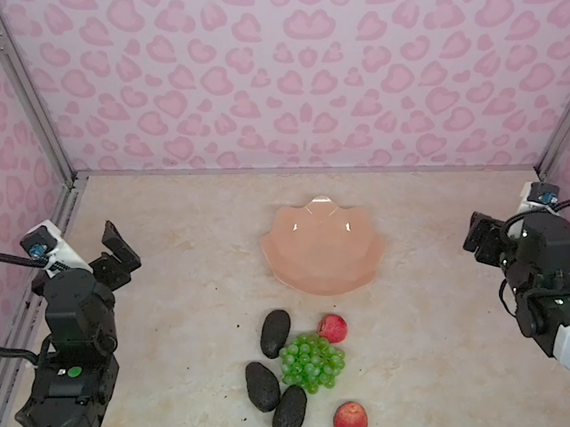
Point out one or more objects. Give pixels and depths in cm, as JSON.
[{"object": "green fake grape bunch", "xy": [309, 361], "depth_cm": 86.0}, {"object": "pink scalloped fruit bowl", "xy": [320, 246], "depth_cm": 105.3}]
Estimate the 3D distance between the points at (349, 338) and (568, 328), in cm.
43.7
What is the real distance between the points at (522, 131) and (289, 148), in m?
0.556
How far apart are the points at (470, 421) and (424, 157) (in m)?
0.633
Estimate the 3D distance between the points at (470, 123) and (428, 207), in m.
0.220
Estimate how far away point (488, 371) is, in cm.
90.6
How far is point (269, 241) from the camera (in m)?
1.059
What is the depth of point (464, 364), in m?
0.922
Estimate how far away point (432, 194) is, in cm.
120.2
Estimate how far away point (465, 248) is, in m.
0.802
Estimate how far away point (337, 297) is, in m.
1.010
